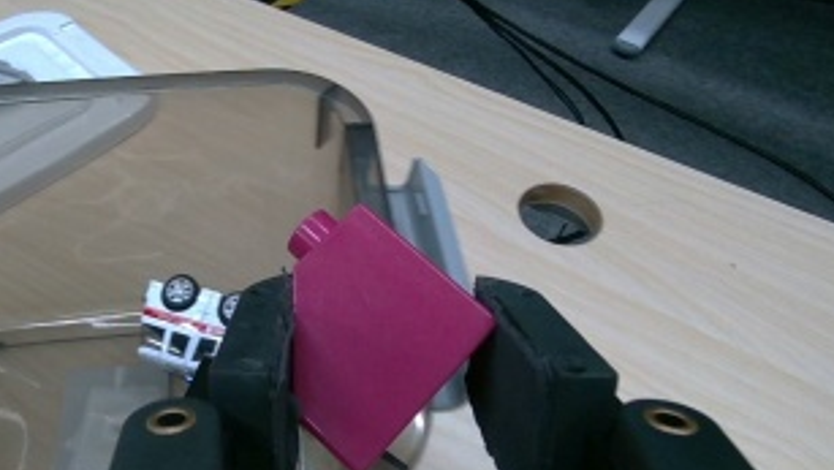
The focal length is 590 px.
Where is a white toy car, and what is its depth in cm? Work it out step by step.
Pixel: (186, 311)
Edges: (164, 364), (196, 284)
Size in pixels = √((196 - 164)² + (364 - 284)²) = 86 px
Physical size ≈ 3.8 cm
Depth = focal length × physical size / size in pixels = 590 × 3.8 / 86 = 26.1 cm
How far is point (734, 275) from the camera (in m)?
0.326
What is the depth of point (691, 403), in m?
0.282
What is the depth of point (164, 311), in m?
0.259
